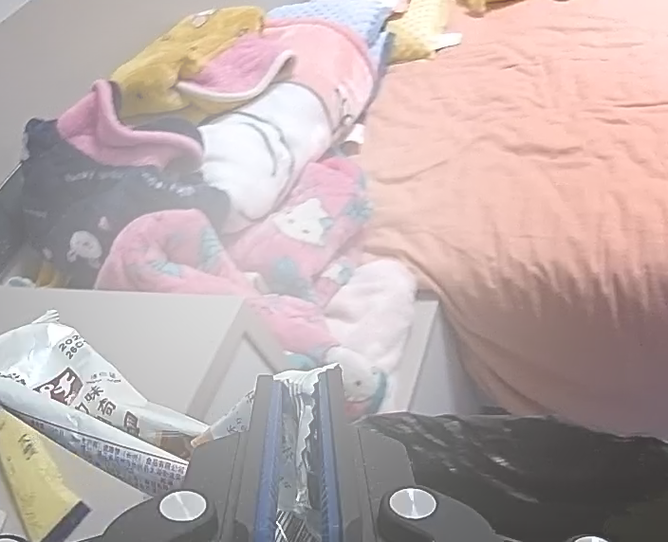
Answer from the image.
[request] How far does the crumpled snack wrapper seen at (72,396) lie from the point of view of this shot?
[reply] 15.3 centimeters.
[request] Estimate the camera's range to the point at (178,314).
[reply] 42.4 centimeters.
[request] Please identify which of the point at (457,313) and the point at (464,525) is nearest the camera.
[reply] The point at (464,525).
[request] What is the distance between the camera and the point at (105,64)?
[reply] 87.0 centimeters.
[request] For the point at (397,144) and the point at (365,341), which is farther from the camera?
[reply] The point at (397,144).
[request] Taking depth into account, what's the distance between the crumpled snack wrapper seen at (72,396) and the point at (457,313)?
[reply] 66.7 centimeters.
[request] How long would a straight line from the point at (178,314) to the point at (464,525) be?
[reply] 37.6 centimeters.
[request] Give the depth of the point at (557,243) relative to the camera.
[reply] 71.3 centimeters.
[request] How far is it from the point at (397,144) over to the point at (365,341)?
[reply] 41.2 centimeters.
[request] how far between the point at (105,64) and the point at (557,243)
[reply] 74.8 centimeters.
